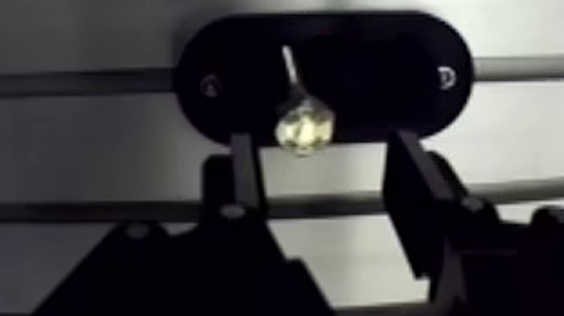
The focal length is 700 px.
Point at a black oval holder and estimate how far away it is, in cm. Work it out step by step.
Position in the image: (382, 58)
Edges: (174, 83), (474, 73)
Apparent size = √((474 - 174)² + (83 - 73)²) = 300 px
Physical size ≈ 10.5 cm
Depth = focal length · physical size / apparent size = 700 · 10.5 / 300 = 24.5 cm
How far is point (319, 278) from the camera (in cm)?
26.1
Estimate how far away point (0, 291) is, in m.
0.265
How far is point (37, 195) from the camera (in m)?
0.255
